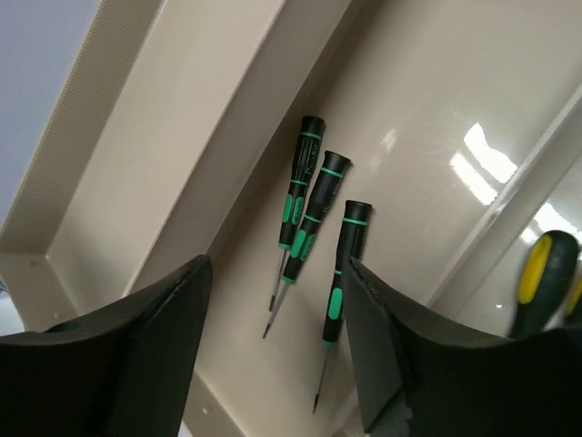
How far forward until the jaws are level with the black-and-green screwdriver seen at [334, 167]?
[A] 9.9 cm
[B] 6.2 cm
[A] 9.9 cm
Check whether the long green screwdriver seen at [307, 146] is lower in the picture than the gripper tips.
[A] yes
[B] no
[B] no
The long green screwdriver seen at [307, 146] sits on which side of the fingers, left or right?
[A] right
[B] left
[A] right
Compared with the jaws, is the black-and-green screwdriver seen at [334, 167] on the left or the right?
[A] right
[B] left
[A] right
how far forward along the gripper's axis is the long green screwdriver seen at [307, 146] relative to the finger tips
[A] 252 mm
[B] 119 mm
[B] 119 mm
